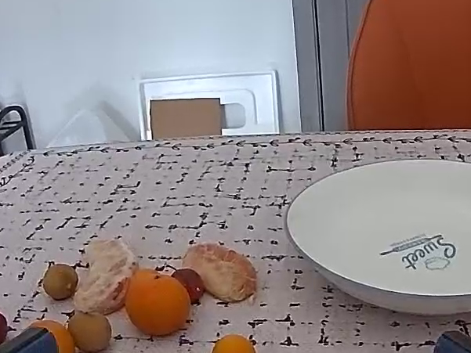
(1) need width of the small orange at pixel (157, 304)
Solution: Approximately 1.6 inches.
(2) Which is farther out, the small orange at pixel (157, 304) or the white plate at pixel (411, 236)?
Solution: That would be the white plate.
